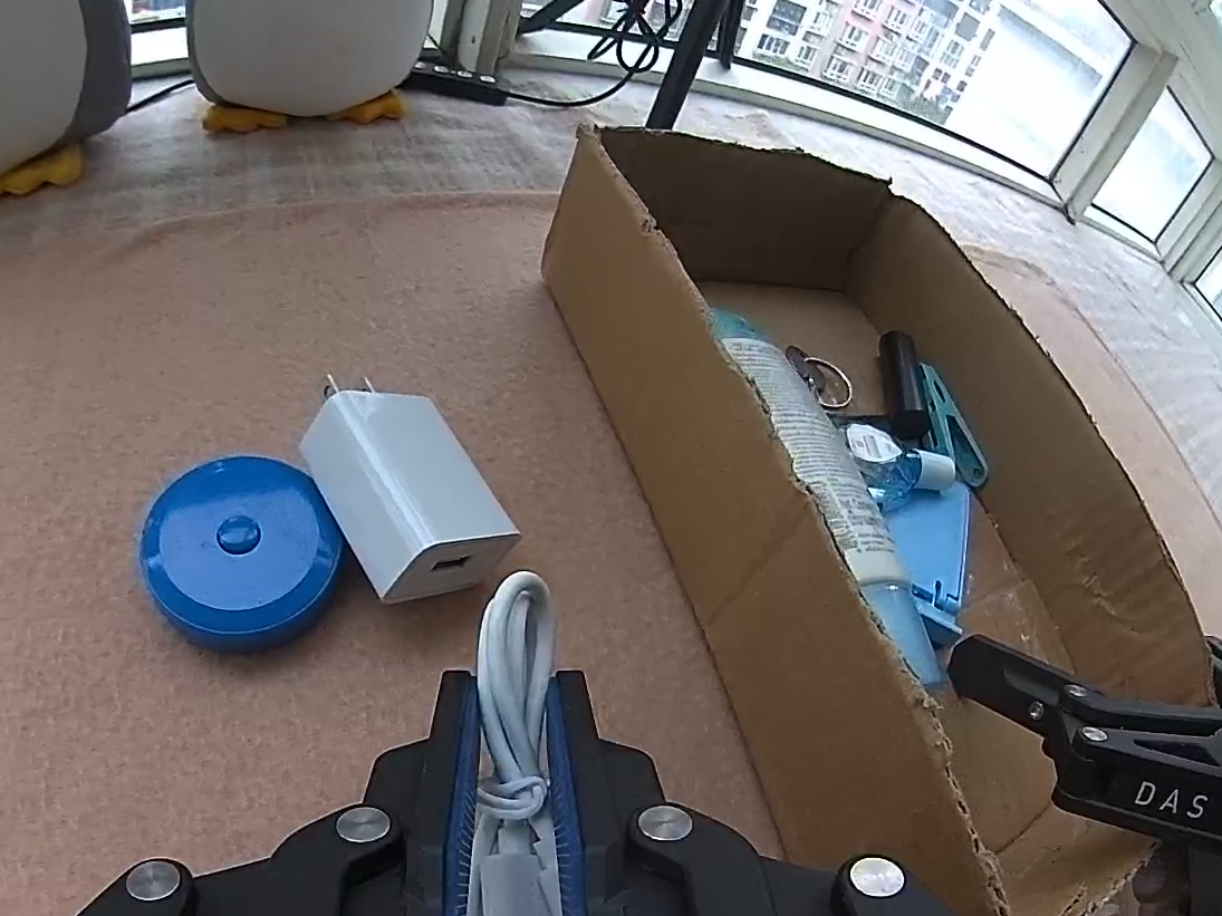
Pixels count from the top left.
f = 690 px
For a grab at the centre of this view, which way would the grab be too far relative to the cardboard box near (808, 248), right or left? Left.
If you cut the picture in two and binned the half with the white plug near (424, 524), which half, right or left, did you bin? Left.
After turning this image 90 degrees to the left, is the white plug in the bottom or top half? Bottom.
